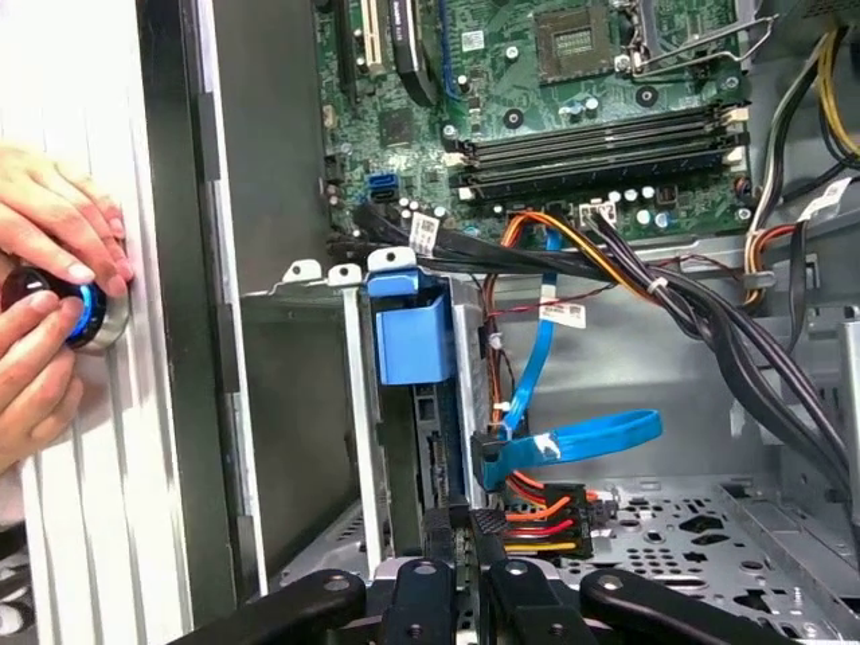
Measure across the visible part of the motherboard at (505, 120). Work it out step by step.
Real size ~ 24.0 cm
Endpoints: (323, 120), (746, 120)
Size in pixels = 746 - 323 = 423 px
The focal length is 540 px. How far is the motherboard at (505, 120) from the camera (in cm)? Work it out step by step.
Distance from the camera = focal length * real size / size in pixels = 540 * 24.0 / 423 = 30.6 cm
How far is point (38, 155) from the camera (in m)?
0.380
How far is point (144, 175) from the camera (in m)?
0.395
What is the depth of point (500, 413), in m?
0.263
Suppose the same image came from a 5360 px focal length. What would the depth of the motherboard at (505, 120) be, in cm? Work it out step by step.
Distance from the camera = focal length * real size / size in pixels = 5360 * 24.0 / 423 = 304.1 cm
